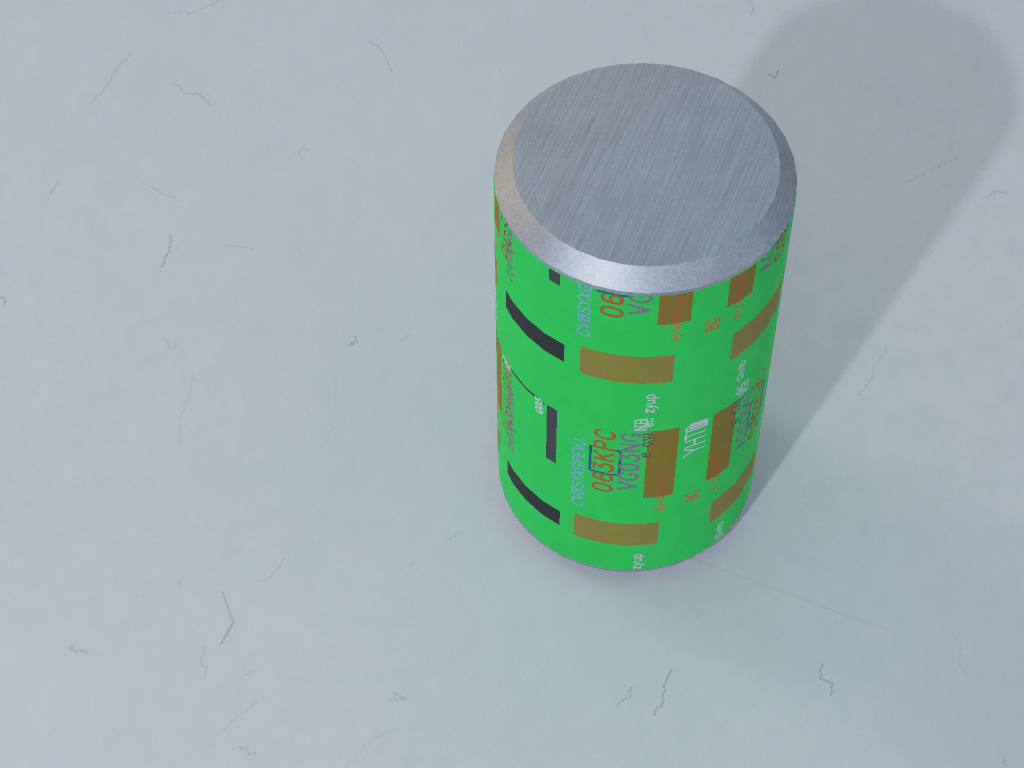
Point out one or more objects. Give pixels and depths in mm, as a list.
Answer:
- can [636,309]: 472 mm

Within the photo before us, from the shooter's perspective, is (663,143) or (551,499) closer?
(663,143)

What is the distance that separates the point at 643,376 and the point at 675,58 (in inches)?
7.95

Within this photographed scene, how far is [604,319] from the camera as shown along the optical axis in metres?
0.477

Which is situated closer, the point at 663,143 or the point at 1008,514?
the point at 663,143

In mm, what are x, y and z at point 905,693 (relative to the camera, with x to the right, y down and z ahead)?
(96, 76, 544)

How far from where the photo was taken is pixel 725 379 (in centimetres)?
50.2

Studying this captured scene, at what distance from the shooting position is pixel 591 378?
1.625ft

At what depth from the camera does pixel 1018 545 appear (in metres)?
0.569

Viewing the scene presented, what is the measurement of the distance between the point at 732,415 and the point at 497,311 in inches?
2.35

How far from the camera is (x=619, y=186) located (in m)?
0.479

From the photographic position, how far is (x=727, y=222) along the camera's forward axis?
1.552 ft

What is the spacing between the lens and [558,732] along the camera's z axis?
1.767 feet

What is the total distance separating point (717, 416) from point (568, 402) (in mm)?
35

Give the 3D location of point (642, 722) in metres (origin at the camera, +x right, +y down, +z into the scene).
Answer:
(0.032, 0.082, 0.540)

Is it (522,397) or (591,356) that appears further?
(522,397)

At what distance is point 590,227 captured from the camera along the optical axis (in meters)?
0.472

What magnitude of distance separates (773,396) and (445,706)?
0.413ft
